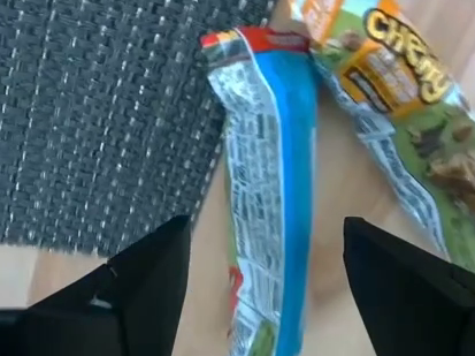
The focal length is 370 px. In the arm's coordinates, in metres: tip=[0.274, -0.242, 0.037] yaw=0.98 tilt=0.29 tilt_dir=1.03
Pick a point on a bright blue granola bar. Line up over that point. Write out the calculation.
Bright blue granola bar: at (267, 199)
Spot straight below the gripper: (267, 232)
Gap right in the picture ≈ -0.001 m
Gap up in the picture ≈ 0.010 m
Picture right, in the arm's axes = (cos(yaw), sin(yaw)) = (cos(0.98), sin(0.98)) = (0.557, 0.830)
Picture up, in the arm's axes = (-sin(yaw), cos(yaw)) = (-0.830, 0.557)
Move = gap right × picture right + gap up × picture up = -0.001 × (0.557, 0.830) + 0.010 × (-0.830, 0.557) = (-0.009, 0.005) m
Target = tip + move = (0.274, -0.242) + (-0.009, 0.005) = (0.265, -0.237) m
Length of the move = √((-0.009)² + 0.005²) = 0.010 m
Lined up before moving (within 0.02 m)? 0.010 < 0.02, so yes
